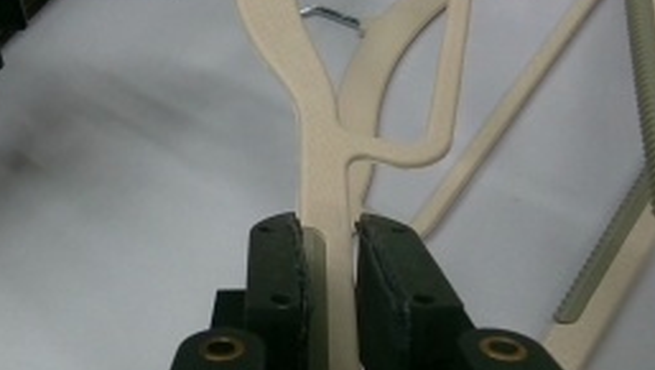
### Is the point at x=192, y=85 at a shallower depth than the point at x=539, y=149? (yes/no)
no

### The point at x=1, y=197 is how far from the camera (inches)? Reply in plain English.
The z-distance from the camera to the point at x=1, y=197 is 9.9 inches.

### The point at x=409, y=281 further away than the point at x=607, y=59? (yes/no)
no

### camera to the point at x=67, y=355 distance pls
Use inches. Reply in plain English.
The depth of the point at x=67, y=355 is 7.7 inches.

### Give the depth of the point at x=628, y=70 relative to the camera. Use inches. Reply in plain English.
The estimated depth of the point at x=628, y=70 from the camera is 7.7 inches.

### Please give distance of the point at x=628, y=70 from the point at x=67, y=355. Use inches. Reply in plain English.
The point at x=628, y=70 and the point at x=67, y=355 are 8.7 inches apart.

